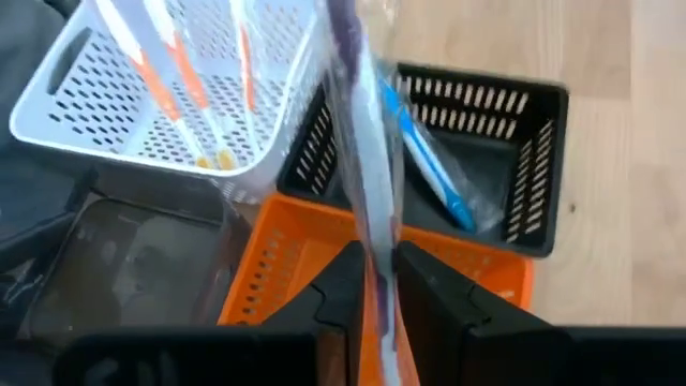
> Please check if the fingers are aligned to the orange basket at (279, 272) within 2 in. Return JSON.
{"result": false}
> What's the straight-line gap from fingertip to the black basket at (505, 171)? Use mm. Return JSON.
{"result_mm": 176}
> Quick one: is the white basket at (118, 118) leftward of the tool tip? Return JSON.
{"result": true}
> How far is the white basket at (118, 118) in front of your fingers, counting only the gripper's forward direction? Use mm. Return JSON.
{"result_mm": 209}
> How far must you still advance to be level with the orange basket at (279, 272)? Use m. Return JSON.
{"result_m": 0.102}
